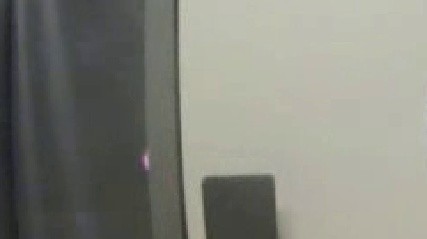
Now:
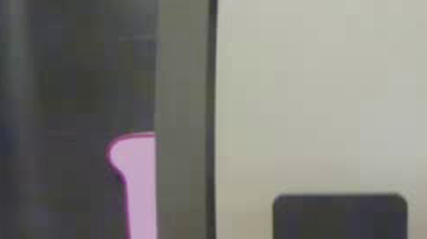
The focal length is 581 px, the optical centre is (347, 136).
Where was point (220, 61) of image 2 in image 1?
[181, 98]
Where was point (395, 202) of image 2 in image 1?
[265, 181]
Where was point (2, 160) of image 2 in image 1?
[50, 168]
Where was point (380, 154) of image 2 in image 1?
[278, 154]
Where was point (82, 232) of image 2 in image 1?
[123, 229]
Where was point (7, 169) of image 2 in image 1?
[55, 175]
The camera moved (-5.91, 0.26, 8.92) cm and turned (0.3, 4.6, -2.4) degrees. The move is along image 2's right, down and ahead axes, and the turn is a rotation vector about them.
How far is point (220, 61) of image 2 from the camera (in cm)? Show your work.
In image 1: (181, 98)
Lens distortion: too large to triangulate
Depth by eye ≈ 16.2 cm
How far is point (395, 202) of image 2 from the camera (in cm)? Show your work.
In image 1: (265, 181)
Lens distortion: too large to triangulate
Depth by eye ≈ 12.3 cm
